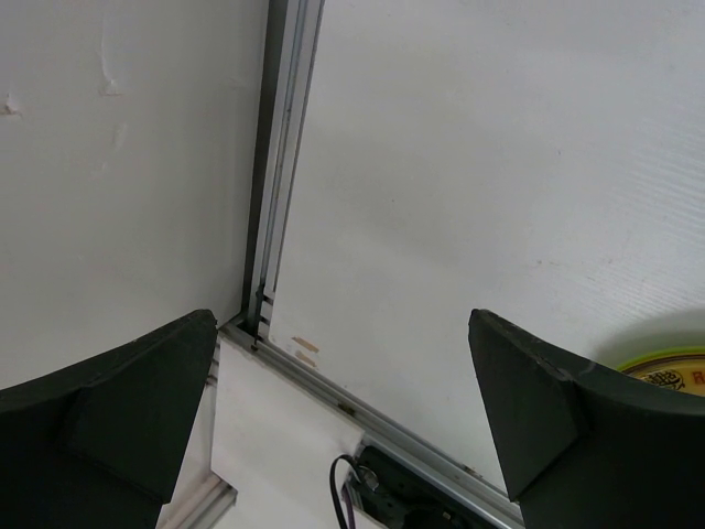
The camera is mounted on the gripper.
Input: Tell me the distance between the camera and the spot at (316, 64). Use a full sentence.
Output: The distance from the camera to the spot at (316, 64) comes out to 12.0 inches.
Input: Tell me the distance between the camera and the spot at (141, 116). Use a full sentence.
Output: The distance from the camera to the spot at (141, 116) comes out to 11.7 inches.
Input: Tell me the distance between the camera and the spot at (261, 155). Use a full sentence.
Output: The distance from the camera to the spot at (261, 155) comes out to 16.8 inches.
